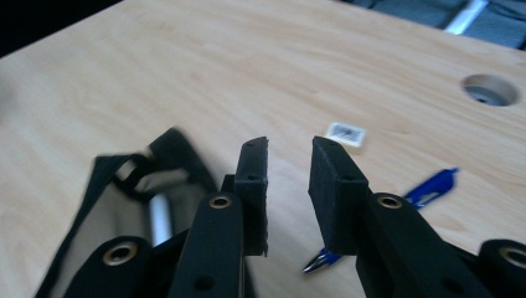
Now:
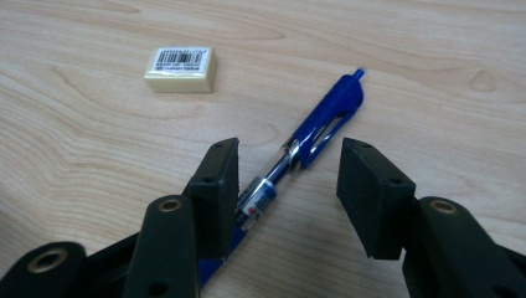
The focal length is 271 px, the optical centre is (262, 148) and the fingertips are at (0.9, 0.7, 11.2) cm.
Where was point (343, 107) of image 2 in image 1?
[439, 187]
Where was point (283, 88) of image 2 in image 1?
[402, 165]
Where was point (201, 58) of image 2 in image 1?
[359, 135]
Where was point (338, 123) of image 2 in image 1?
[434, 196]
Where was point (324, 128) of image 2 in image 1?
[424, 196]
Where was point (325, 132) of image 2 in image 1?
[424, 198]
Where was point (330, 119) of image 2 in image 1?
[430, 192]
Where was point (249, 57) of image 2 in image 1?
[384, 140]
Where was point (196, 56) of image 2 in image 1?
[356, 133]
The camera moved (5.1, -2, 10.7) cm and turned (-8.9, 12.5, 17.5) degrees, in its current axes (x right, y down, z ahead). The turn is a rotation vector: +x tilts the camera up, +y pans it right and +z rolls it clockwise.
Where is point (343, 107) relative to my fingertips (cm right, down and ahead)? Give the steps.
Same point in image 1: (439, 187)
Lens distortion: small, but the parallax is too slight for a reliable depth
Depth by eye: about 12.2 cm
Right of the camera = (x - centre x) * depth / focal length = (343 - 262) * 12.2 / 271 = 3.6 cm
Down from the camera = (y - centre y) * depth / focal length = (107 - 148) * 12.2 / 271 = -1.8 cm
From the fingertips = (right, down, depth) - fingertips = (3.6, -1.8, 12.2) - (0.9, 0.7, 11.2) = (2.7, -2.5, 1.0) cm
If I closed now, would that point be between the fingertips? no
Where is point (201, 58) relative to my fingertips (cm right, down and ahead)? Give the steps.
Same point in image 1: (359, 135)
Lens distortion: small
With the camera's turn undone = (359, 135) rotated by (8.9, -12.5, -17.5) degrees = (284, 75)
Shift in x = 284 - 201 = 83 px
Pixels from centre = 284 - 262 = 22 px
Depth = (focal length * move right - pixels from centre * move ahead) / shift = (271 * 5.1 - 22 * 10.7) / 83 = (1382.1 - 235.4) / 83 = 1146.7 / 83 = 13.8 cm
Right of the camera = (x - centre x) * depth / focal length = (201 - 262) * 13.8 / 271 = -3.1 cm
Down from the camera = (y - centre y) * depth / focal length = (58 - 148) * 13.8 / 271 = -4.6 cm
From the fingertips = (right, down, depth) - fingertips = (-3.1, -4.6, 13.8) - (0.9, 0.7, 11.2) = (-4.0, -5.3, 2.6) cm
If I closed now, would that point be between the fingertips? no
